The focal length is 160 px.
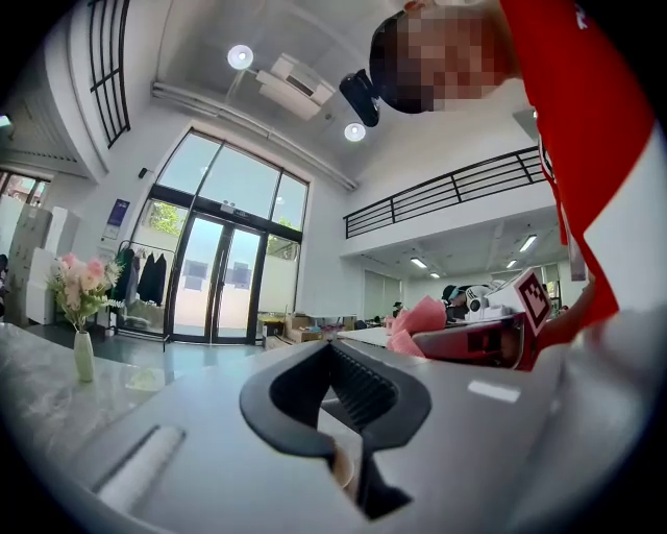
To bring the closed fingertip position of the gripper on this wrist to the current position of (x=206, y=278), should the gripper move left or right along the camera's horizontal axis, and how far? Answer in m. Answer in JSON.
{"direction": "left", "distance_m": 2.222}

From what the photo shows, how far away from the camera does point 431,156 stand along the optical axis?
114.44 inches

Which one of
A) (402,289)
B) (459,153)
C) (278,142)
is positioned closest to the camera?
(459,153)

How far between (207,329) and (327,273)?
290.7cm

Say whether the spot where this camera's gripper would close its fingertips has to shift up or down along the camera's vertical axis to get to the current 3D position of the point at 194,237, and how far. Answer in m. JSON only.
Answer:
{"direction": "up", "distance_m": 0.514}

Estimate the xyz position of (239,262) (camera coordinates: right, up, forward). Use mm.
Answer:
(-1768, 1, 2899)

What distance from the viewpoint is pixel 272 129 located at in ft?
10.412

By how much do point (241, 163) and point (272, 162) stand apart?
0.832 metres

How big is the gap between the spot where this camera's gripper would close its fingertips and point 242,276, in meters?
3.297

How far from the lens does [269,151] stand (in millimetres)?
3233

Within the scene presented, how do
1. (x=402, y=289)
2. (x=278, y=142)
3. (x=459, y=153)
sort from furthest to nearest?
1. (x=402, y=289)
2. (x=278, y=142)
3. (x=459, y=153)

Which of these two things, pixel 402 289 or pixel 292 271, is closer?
pixel 292 271

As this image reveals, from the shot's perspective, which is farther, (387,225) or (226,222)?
(387,225)

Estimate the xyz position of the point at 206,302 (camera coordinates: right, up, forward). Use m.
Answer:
(-2.205, -0.743, 2.411)

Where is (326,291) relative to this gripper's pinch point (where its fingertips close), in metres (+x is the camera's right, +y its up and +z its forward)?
(-0.038, -0.685, 3.823)

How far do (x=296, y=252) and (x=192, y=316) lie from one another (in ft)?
8.467

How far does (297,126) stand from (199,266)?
429.6 centimetres

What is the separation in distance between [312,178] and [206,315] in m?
4.129

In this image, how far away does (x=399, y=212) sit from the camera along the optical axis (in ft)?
11.268

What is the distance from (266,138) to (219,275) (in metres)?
3.404

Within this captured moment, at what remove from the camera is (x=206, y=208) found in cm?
250.0

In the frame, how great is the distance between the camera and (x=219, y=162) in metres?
2.646

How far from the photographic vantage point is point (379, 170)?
400.7 cm

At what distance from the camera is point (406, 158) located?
340.2cm

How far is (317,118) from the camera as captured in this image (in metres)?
3.516

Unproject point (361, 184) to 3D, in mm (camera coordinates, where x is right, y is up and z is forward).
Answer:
(1020, 2406, 4479)
